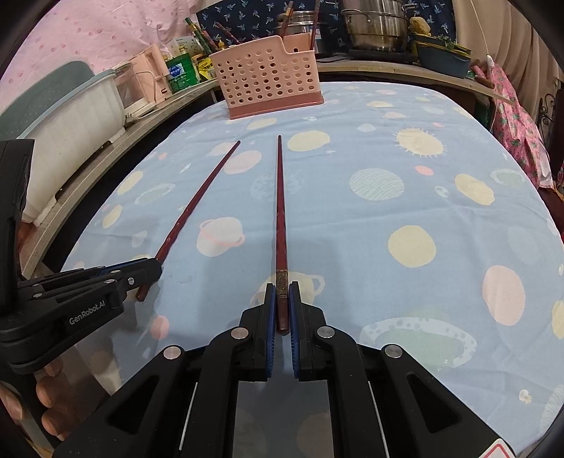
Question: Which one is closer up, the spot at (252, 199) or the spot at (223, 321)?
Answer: The spot at (223, 321).

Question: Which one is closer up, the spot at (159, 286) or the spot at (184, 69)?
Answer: The spot at (159, 286).

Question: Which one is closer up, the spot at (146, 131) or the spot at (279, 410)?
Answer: The spot at (279, 410).

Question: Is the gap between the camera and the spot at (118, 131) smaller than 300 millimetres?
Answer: No.

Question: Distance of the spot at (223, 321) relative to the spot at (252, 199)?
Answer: 111 millimetres.

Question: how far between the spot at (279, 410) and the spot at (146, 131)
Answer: 531 millimetres.

